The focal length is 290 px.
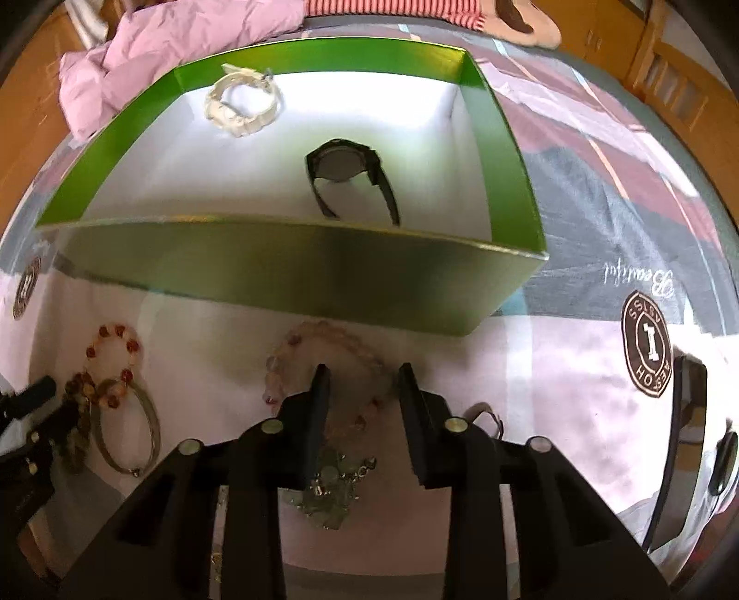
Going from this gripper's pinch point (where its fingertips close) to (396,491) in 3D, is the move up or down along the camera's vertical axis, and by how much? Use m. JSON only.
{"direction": "down", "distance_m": 0.047}

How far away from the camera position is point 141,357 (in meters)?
0.125

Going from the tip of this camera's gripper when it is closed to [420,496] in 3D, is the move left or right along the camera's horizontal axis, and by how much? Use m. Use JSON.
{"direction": "right", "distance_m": 0.023}

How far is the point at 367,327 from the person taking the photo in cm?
13.4

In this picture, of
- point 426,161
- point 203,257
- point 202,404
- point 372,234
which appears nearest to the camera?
point 372,234

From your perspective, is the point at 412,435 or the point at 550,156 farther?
the point at 550,156

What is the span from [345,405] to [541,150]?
0.253 meters

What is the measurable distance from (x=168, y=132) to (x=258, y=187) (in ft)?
0.499

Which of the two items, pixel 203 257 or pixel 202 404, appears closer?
pixel 203 257

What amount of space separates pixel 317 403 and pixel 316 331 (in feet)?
0.151

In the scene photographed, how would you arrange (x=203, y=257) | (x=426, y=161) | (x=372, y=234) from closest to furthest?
(x=372, y=234), (x=203, y=257), (x=426, y=161)

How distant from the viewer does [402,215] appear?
0.160m

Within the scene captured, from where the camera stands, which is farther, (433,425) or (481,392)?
(481,392)

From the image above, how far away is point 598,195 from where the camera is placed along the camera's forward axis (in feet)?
0.527

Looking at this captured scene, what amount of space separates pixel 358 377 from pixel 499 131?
5.08 inches

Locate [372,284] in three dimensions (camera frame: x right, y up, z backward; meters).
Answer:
(0.002, 0.006, -0.096)

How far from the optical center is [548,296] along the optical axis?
0.462 feet

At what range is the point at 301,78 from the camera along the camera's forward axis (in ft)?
0.608

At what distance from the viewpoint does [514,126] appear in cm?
20.2

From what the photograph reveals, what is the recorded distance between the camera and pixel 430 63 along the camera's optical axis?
0.534 ft

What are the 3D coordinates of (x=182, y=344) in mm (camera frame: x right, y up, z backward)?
(-98, -23, -129)

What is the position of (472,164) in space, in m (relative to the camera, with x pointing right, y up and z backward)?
(0.062, 0.079, -0.143)

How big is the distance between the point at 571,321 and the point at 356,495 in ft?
0.484

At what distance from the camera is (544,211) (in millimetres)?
168

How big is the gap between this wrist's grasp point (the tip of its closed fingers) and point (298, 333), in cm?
3.9

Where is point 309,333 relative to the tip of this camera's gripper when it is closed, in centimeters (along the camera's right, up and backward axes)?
(-2.7, 2.1, -0.4)

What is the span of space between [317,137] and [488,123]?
0.442 feet
